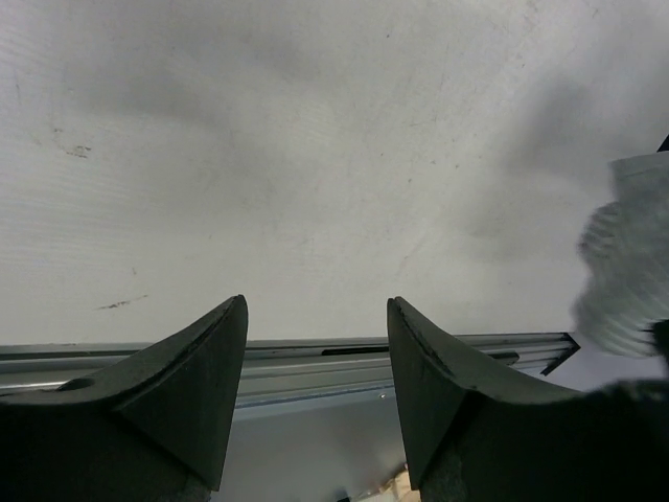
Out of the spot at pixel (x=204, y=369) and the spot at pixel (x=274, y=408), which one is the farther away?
spot at pixel (x=274, y=408)
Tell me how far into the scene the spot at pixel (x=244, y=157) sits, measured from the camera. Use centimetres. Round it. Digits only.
22
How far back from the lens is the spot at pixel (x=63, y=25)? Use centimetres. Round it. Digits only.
15
